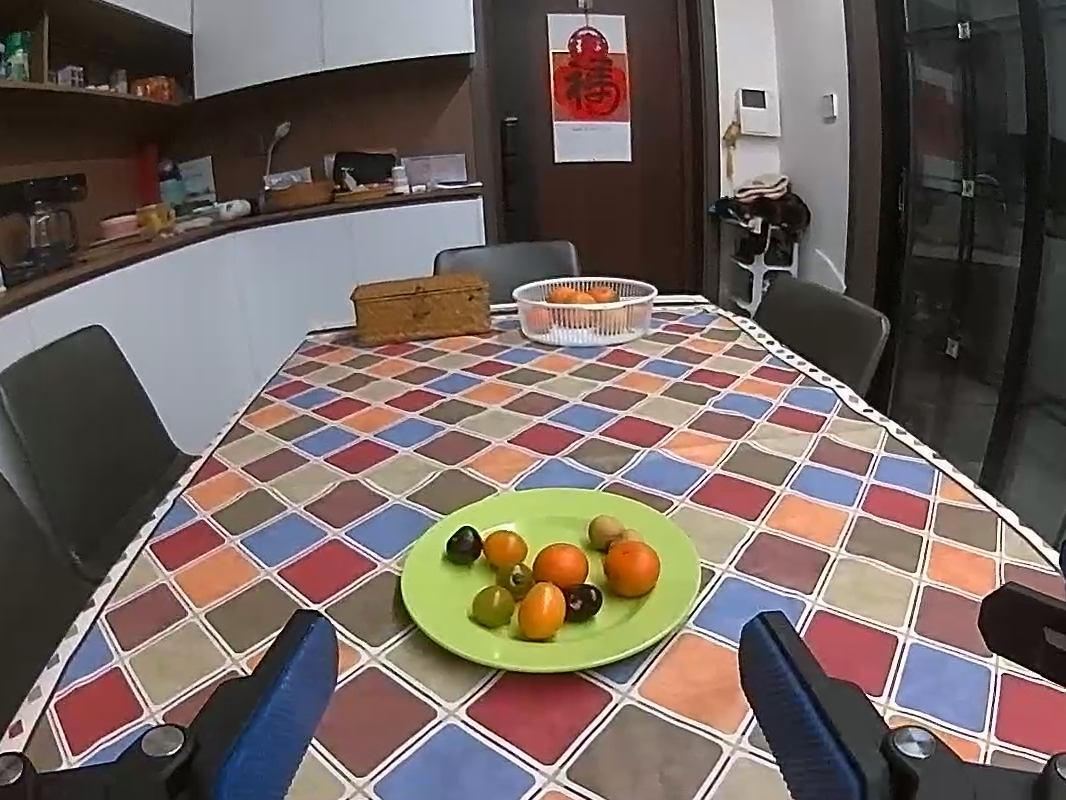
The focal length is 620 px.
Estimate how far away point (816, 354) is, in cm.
88.4
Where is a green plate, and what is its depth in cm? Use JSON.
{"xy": [644, 637], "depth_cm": 37.0}
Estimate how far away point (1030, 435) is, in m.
1.215
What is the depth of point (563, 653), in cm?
36.6
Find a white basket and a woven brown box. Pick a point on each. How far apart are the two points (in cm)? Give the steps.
White basket: pixel (583, 311), depth ~ 98.3 cm
Woven brown box: pixel (422, 311), depth ~ 107.4 cm
Difference in the image plane ~ 28.3 cm
Depth difference = 107.4 - 98.3 = 9.1 cm
Distance = sqrt(difference in the image plane**2 + depth difference**2) = sqrt(28.3**2 + 9.1**2) = 29.7 cm
